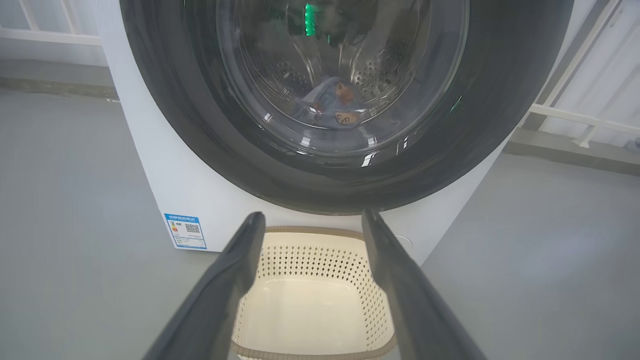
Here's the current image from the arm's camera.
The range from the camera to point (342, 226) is 480 mm.
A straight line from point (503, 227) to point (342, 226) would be 613 mm long.
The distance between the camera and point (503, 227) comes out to 756 mm.
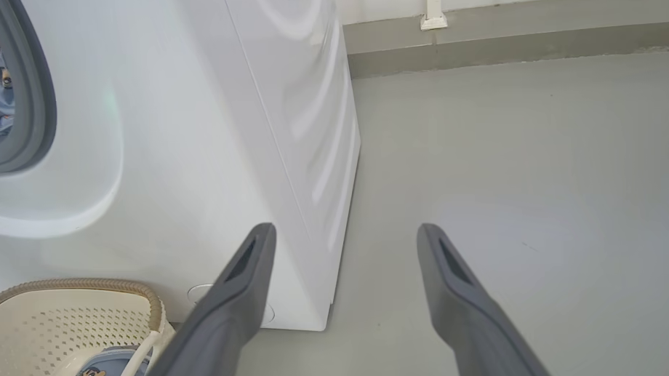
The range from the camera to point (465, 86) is 843 mm.
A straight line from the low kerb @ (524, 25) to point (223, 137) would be 906 mm long.
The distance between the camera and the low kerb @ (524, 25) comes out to 857 mm.
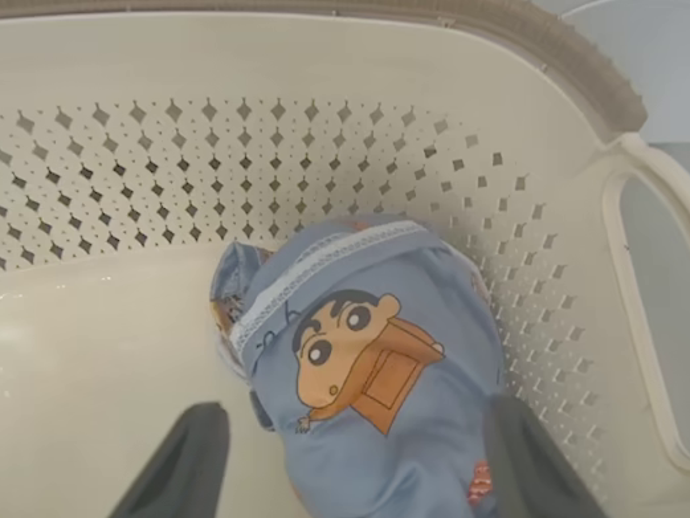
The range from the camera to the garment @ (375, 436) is 206 mm.
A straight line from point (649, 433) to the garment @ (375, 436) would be 85 mm long.
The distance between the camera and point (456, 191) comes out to 271 mm.
